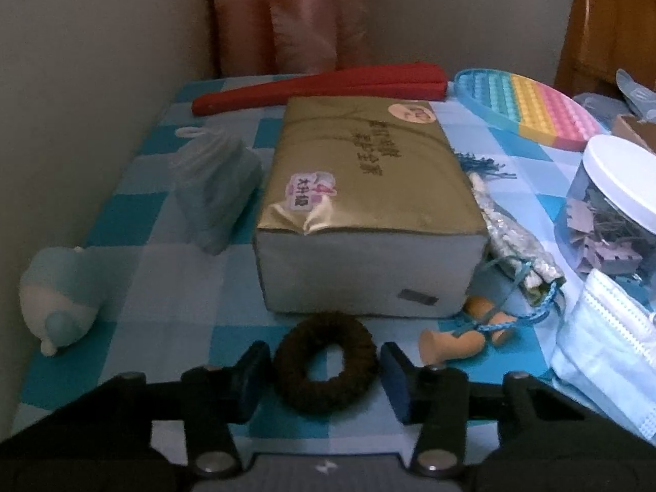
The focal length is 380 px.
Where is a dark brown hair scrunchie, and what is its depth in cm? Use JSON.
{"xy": [309, 397], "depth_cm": 14.0}
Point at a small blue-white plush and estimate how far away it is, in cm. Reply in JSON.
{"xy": [61, 287], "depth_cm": 14.2}
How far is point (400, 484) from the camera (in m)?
0.05
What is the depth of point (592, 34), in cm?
71.5
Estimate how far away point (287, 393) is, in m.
0.14
